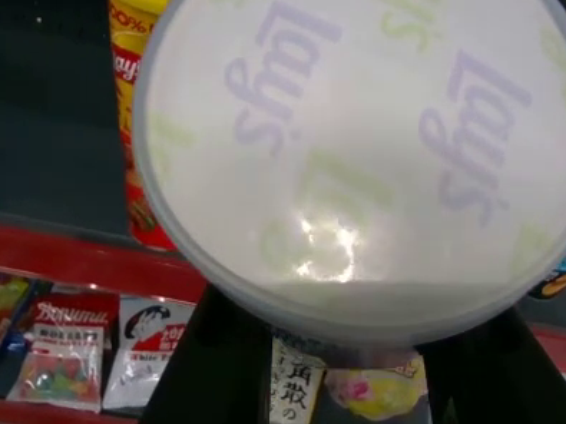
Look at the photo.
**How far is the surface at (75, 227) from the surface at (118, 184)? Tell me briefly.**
The estimated distance from the surface at (118, 184) to the surface at (75, 227) is 0.062 m.

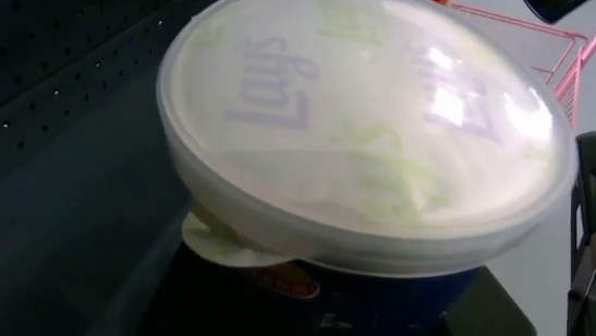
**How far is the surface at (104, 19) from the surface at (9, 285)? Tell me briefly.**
The estimated distance from the surface at (9, 285) to the surface at (104, 19) is 0.253 m.

